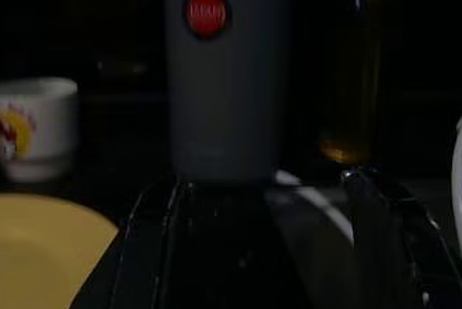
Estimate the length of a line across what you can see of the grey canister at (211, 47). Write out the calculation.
Physical size ~ 10.8 cm
Edges: (168, 47), (287, 47)
Size in the image = 287 - 168 = 119 px
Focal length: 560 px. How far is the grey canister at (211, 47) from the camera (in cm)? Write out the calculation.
Depth = focal length * physical size / size in the image = 560 * 10.8 / 119 = 50.8 cm
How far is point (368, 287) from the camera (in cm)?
9.1
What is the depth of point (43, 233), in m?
0.401
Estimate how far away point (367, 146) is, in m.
0.608
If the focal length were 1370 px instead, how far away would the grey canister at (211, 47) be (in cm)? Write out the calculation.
Depth = focal length * physical size / size in the image = 1370 * 10.8 / 119 = 124.3 cm
